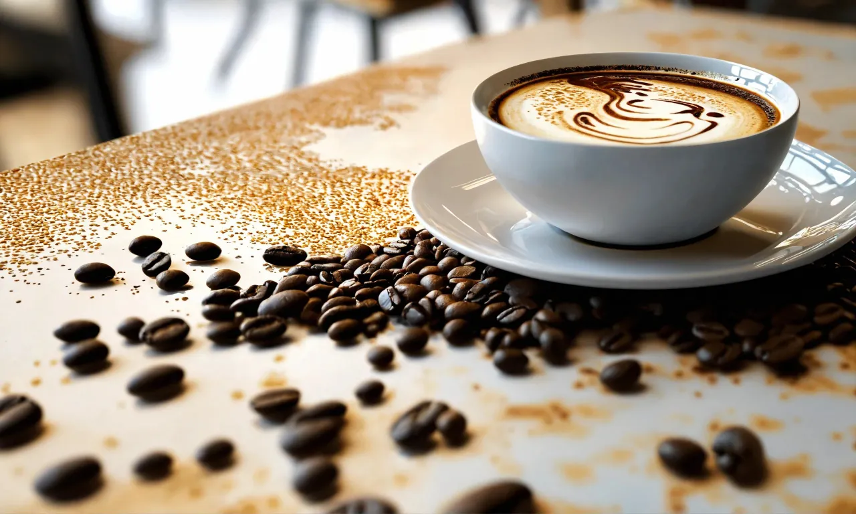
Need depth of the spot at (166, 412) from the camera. 358 millimetres
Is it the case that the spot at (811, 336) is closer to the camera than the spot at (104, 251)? yes
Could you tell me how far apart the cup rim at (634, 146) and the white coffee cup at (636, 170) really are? 8 millimetres
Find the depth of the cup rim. 380 millimetres
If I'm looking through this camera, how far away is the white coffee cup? 384 millimetres
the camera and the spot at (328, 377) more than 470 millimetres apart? no
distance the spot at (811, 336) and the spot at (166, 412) 194 millimetres
